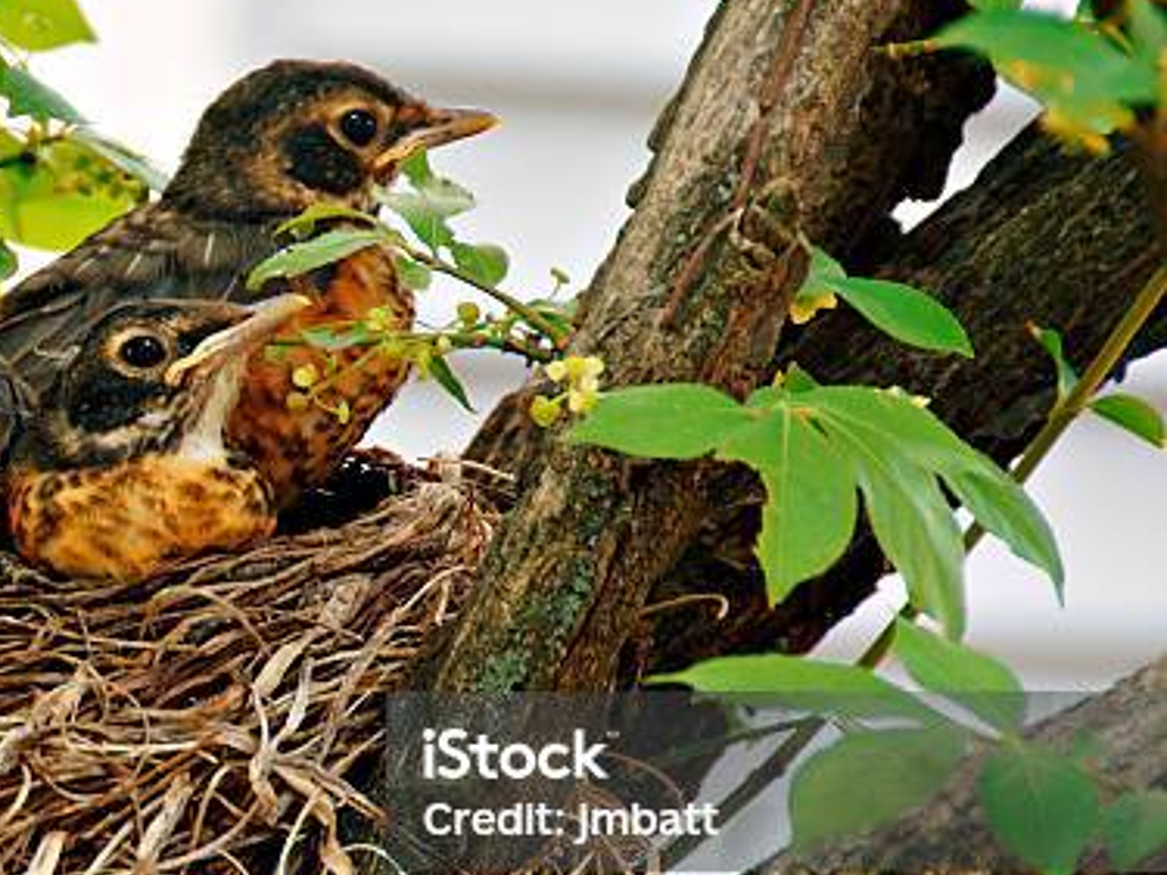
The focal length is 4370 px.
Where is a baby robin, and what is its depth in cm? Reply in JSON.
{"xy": [231, 235], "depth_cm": 61.7}
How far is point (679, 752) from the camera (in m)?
0.510
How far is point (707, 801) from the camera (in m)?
0.520
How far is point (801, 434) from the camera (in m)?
0.436
